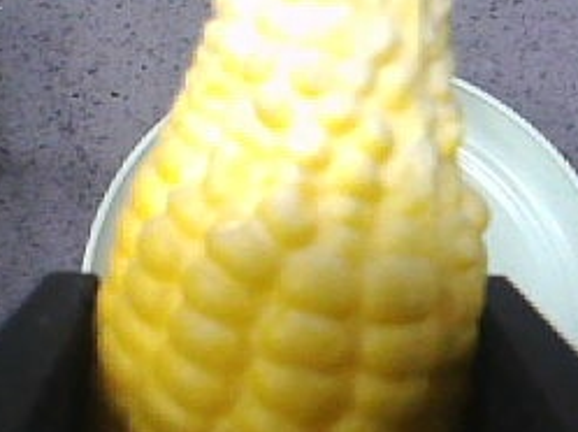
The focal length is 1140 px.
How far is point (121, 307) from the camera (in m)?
0.10
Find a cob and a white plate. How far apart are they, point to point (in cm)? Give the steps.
Cob: at (289, 307), depth ≈ 9.5 cm
White plate: at (551, 247), depth ≈ 41.5 cm
Offset in the image plane ≈ 10.7 cm
Depth offset = 41.5 − 9.5 = 32.0 cm
Distance = √(offset in the image plane² + depth offset²) = √(10.7² + 32.0²) = 33.7 cm
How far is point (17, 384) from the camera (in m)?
0.09
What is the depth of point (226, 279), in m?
0.10
